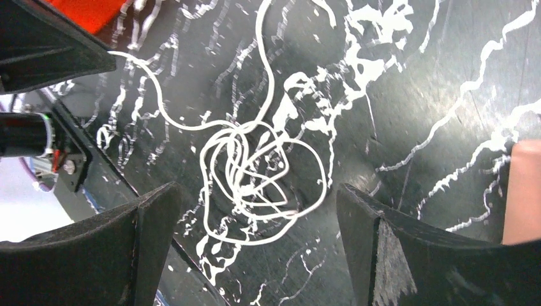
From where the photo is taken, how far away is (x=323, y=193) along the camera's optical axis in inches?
8.35

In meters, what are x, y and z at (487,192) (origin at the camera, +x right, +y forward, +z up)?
(0.129, 0.163, -0.022)

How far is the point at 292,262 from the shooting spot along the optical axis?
0.753ft

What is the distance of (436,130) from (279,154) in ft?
0.37

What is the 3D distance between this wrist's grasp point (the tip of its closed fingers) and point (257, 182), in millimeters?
93

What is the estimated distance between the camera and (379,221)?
0.09 m

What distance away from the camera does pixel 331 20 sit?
0.663ft

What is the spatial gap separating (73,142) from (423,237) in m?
0.44

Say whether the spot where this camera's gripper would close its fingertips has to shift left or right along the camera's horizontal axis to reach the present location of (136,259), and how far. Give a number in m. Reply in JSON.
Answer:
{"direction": "left", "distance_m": 0.041}

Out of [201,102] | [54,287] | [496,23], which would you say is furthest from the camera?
[201,102]

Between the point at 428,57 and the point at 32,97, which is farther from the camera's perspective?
the point at 32,97

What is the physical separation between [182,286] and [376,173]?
238mm

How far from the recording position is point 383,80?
18.8cm

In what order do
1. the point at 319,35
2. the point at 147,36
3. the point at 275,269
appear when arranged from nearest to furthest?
the point at 319,35 < the point at 275,269 < the point at 147,36

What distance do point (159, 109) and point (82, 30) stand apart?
10.5 centimetres

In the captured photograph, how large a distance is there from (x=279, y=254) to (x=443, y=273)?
0.619 feet

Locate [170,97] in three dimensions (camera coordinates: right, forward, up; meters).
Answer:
(-0.105, 0.288, 0.061)

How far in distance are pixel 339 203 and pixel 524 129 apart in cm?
11.4

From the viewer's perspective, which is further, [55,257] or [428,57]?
[428,57]

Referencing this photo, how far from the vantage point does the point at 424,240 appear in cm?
7.1

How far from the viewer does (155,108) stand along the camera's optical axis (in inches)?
11.82

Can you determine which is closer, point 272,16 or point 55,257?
point 55,257

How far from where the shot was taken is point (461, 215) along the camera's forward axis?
0.558 ft

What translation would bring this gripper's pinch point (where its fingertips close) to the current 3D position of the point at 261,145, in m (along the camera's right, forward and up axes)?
(0.000, 0.088, 0.027)

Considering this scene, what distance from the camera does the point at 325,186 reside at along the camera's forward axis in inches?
8.33

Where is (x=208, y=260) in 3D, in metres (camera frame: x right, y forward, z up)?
(-0.063, 0.276, -0.105)

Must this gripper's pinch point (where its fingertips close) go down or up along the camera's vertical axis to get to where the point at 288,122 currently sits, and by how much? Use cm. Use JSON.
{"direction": "up", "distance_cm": 4.5}
